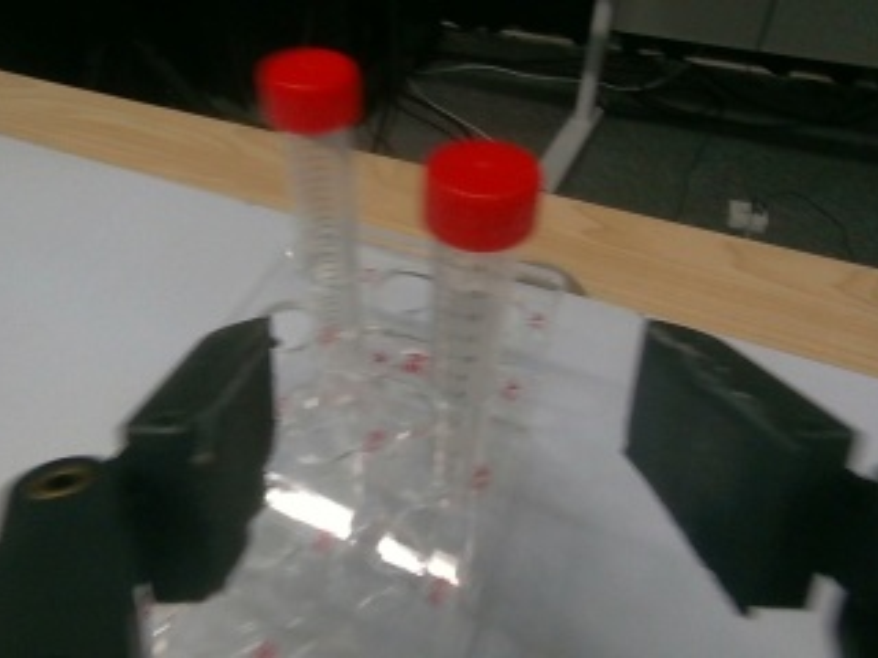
the red cap located at (481, 171) distance from lens:
10.1 cm
the red cap located at (481, 171) width across:
1.8 cm
